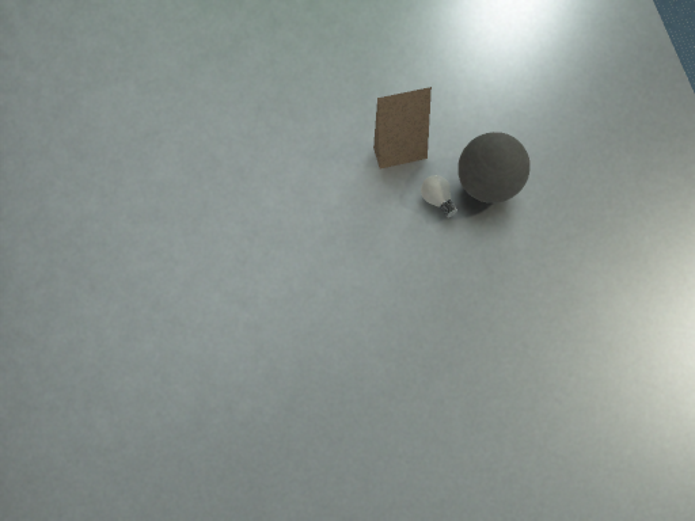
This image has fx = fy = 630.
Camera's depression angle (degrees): 70
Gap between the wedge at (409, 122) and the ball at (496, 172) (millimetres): 39
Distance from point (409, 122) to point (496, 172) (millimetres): 103
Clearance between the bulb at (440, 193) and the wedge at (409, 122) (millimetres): 33
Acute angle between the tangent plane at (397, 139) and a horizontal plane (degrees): 74
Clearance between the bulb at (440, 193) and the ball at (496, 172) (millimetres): 11
